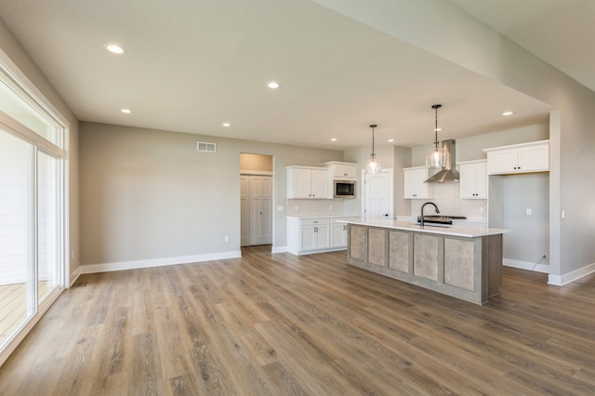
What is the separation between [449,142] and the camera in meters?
6.31

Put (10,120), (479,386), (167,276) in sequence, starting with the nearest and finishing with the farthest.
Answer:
(479,386) < (10,120) < (167,276)

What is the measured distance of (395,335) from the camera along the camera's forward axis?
8.98 feet

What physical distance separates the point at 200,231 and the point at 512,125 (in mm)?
6252

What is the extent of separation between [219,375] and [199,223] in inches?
163

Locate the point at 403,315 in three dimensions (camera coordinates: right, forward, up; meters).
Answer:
(1.18, 3.19, -1.31)

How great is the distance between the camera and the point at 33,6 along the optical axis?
203 centimetres

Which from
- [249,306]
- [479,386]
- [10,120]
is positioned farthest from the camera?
[249,306]

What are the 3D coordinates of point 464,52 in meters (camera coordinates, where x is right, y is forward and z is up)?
(1.66, 2.86, 1.45)

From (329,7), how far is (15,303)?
3773 mm

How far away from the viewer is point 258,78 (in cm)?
321

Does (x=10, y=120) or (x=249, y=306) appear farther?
(x=249, y=306)

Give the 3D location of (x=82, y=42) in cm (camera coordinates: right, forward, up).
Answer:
(-187, 249, 135)

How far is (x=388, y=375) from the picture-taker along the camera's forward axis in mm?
2127

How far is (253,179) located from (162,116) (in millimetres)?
3666

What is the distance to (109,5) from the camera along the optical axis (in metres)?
2.02

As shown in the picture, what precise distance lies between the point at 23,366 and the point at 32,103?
2489 millimetres

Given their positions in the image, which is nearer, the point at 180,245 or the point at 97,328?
the point at 97,328

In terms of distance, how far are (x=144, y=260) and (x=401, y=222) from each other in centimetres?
481

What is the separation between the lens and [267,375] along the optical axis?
2.14m

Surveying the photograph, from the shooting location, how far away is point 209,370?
2.20m

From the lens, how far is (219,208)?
6.15 m

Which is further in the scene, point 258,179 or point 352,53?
point 258,179
